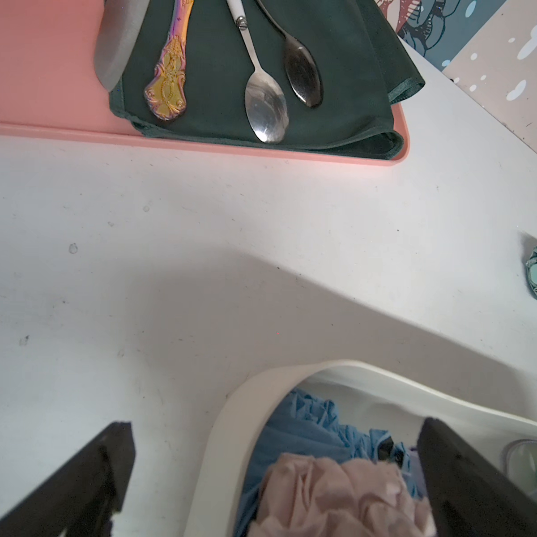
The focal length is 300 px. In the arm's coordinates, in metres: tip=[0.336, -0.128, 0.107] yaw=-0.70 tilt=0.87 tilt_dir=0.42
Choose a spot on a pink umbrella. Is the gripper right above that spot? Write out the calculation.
Pink umbrella: pixel (340, 493)
Where the gripper would land: (204, 398)
Gap right in the picture ≈ 0.020 m
Gap up in the picture ≈ -0.017 m
Picture right, in the arm's axes = (cos(yaw), sin(yaw)) = (cos(-0.70), sin(-0.70)) = (0.765, -0.644)
Picture up, in the arm's axes = (-sin(yaw), cos(yaw)) = (0.644, 0.765)
Move = gap right · picture right + gap up · picture up = 0.020 · (0.765, -0.644) + (-0.017) · (0.644, 0.765) = (0.004, -0.026) m
Goal = tip + move = (0.336, -0.128) + (0.004, -0.026) = (0.340, -0.154) m
Length of the move = √(0.004² + (-0.026)²) = 0.026 m
Lined up (within 0.02 m)? 0.026 ≥ 0.02, so no
